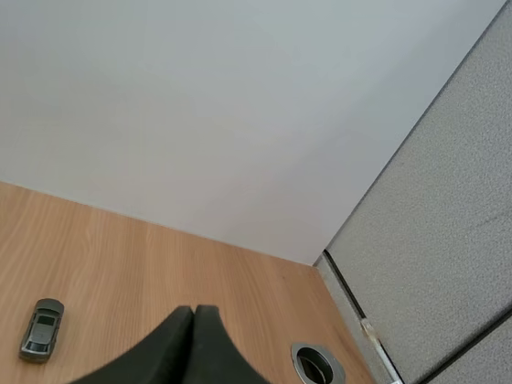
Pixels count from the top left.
how far away is the car at pixel (39, 337) from the camera in this shot
Measure in centimeters. No need to be exact. Don't use digits.
thirty-one centimetres
